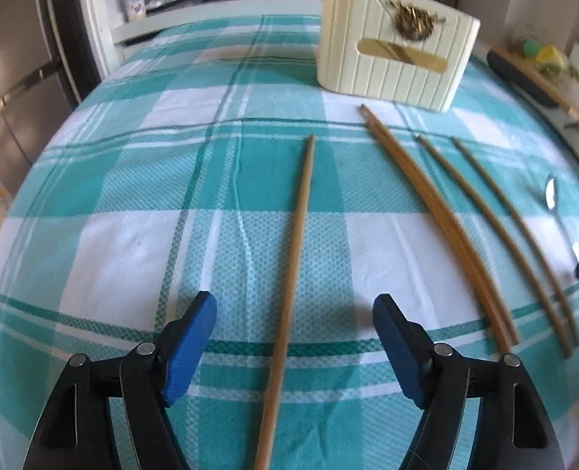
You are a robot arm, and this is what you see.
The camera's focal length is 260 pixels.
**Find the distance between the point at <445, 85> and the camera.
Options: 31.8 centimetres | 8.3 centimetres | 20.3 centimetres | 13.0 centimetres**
20.3 centimetres

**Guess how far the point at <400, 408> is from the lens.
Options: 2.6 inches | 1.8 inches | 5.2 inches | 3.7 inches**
3.7 inches

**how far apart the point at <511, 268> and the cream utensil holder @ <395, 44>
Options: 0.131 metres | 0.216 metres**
0.216 metres

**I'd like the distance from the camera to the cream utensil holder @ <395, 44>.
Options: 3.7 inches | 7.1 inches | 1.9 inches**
7.1 inches

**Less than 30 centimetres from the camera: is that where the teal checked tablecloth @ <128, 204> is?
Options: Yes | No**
Yes

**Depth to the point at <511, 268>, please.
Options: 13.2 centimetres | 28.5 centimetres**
13.2 centimetres

